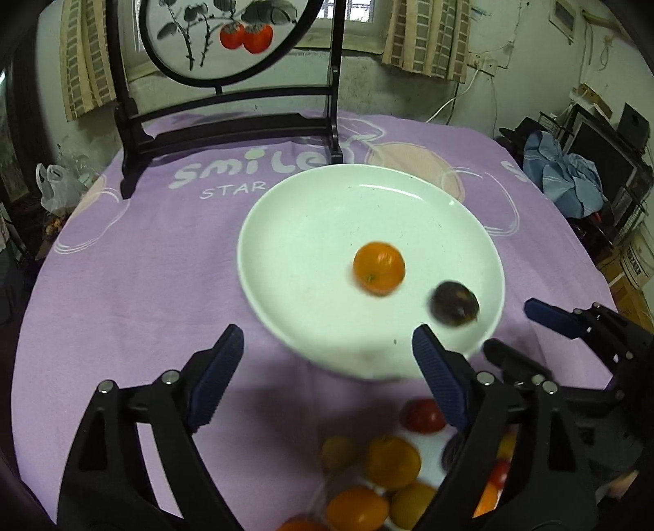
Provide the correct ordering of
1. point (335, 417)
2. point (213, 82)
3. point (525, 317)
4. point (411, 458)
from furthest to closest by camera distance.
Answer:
point (213, 82)
point (525, 317)
point (335, 417)
point (411, 458)

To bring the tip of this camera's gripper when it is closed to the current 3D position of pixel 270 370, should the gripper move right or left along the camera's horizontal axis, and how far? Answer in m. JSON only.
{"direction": "left", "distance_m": 0.042}

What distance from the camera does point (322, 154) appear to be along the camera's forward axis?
14.18 inches

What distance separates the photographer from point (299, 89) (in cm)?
30.0

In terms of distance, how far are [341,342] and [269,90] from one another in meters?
0.337

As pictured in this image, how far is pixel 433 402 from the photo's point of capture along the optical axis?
0.467 feet

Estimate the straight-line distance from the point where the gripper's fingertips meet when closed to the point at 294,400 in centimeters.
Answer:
7.6

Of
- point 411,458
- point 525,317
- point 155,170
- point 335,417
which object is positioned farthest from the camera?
point 155,170

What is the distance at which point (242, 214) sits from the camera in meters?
0.265

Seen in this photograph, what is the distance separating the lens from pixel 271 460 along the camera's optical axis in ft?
0.425

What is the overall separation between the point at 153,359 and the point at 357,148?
0.396 m

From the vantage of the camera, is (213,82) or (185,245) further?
(213,82)

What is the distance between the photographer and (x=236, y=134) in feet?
1.114

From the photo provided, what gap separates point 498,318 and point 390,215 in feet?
0.546

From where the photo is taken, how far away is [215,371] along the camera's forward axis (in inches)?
3.13

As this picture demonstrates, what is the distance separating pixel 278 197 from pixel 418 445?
0.262 metres

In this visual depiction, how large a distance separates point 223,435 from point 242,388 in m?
0.041

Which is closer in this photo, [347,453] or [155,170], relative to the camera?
[347,453]

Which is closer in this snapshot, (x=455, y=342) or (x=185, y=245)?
(x=455, y=342)

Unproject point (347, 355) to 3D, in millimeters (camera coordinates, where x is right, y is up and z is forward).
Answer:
(15, -69, 172)

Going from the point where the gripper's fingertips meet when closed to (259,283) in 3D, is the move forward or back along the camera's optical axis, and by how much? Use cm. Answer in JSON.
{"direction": "forward", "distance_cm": 6.6}

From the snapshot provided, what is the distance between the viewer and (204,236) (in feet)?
0.803

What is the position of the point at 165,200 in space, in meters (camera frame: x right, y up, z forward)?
(-0.216, 0.079, 0.280)

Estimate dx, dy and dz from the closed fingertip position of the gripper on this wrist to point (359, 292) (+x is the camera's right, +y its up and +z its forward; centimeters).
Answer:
(2.8, 0.6, 8.7)

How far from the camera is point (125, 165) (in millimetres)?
284

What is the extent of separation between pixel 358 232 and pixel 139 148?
38.9cm

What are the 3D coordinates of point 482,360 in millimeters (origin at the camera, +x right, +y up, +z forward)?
(140, -91, 182)
